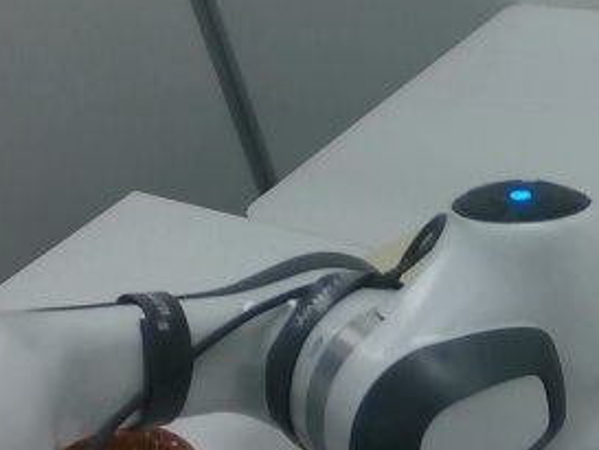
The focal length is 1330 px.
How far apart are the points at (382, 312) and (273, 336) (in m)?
0.072
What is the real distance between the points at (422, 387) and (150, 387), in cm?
14.3
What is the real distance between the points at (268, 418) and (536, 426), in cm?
14.9
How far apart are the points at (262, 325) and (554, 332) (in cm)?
15.2
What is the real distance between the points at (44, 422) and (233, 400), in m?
0.171
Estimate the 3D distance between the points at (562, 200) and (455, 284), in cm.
6.9
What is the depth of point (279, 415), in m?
0.671
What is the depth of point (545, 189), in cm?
66.2
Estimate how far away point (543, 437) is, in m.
0.634
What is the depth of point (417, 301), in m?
0.626
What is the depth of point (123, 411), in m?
0.644
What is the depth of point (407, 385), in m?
0.600
